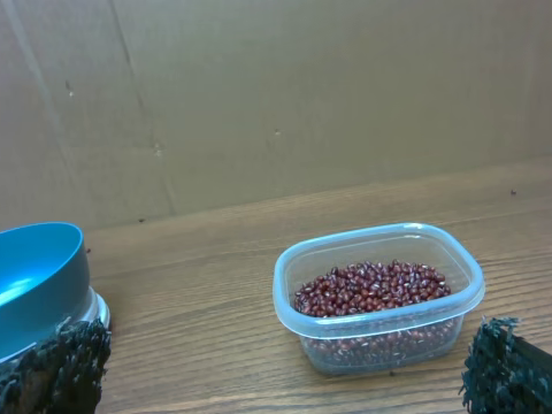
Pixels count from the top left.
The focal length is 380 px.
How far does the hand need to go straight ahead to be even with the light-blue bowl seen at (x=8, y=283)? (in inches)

10.0

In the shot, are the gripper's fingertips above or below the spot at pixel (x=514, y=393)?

above

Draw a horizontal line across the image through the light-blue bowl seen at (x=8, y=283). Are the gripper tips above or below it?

below

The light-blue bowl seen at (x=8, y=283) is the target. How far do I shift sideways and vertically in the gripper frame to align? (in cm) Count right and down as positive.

-30.8, 17.1

